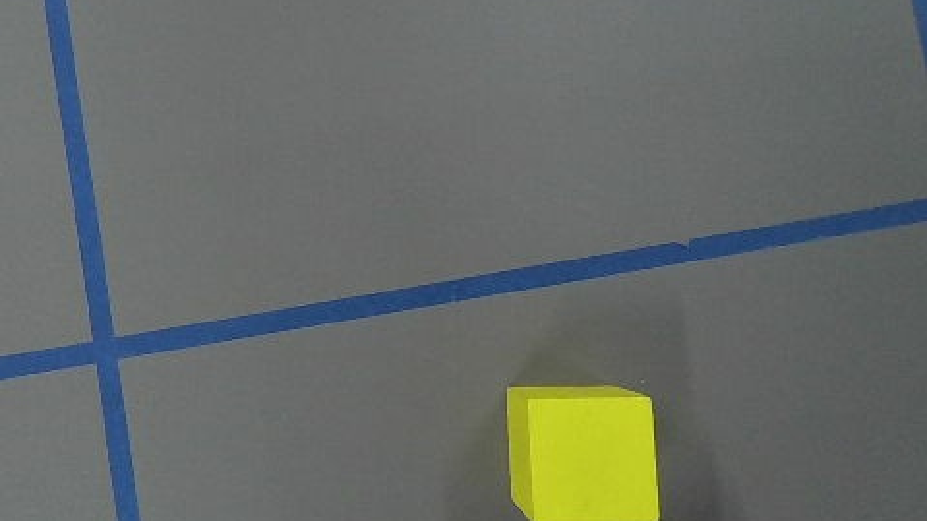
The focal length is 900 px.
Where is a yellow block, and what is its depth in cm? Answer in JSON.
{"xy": [579, 442], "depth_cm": 35.3}
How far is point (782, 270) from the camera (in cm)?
41.1
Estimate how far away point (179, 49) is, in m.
0.423
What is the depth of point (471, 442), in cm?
40.6
